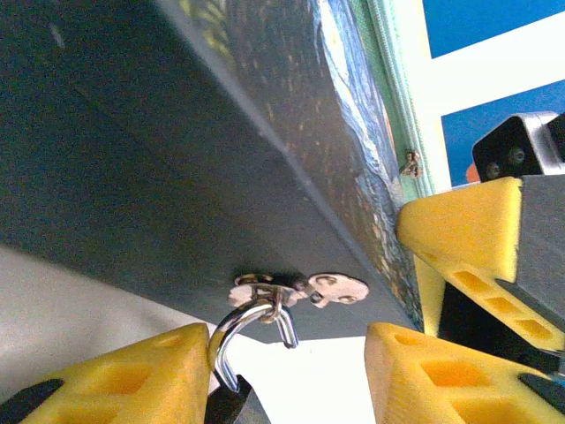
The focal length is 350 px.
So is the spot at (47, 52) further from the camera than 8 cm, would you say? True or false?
false
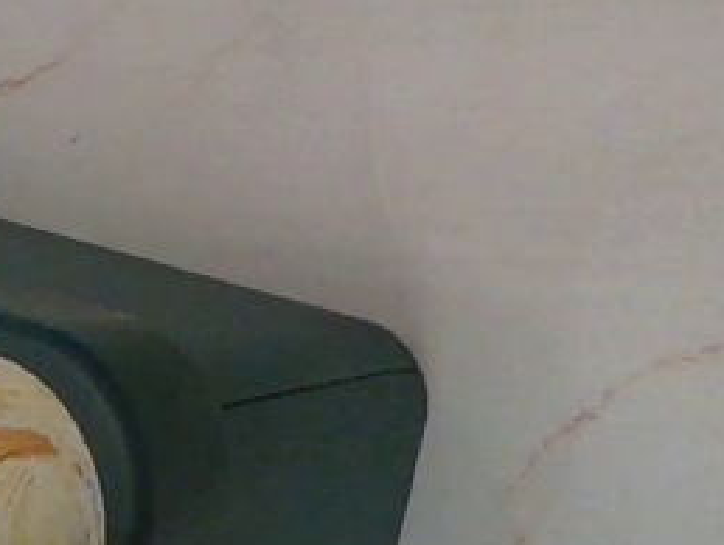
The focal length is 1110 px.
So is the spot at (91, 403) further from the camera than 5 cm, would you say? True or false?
true
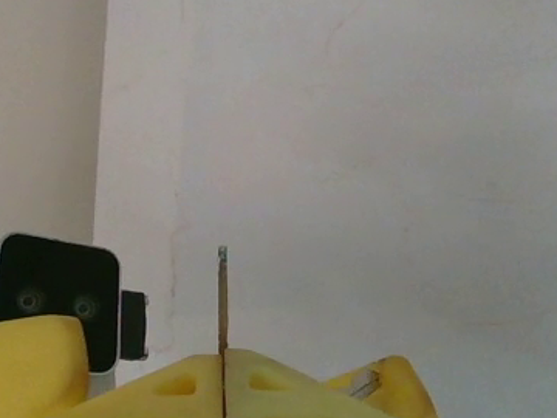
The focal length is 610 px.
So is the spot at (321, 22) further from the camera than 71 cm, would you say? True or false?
false
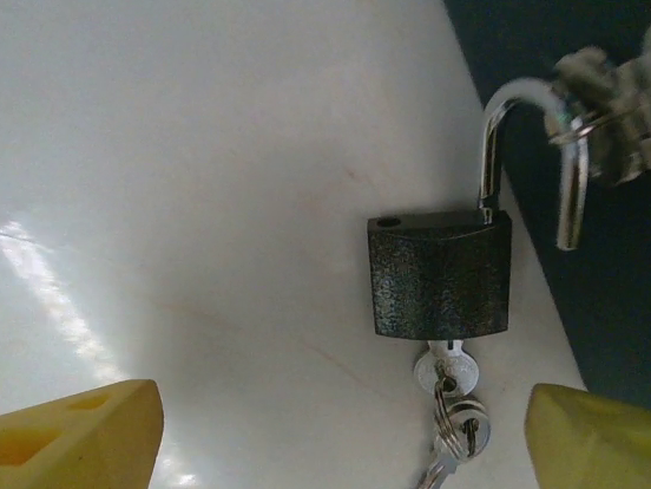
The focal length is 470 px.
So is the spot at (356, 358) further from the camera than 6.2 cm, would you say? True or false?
true
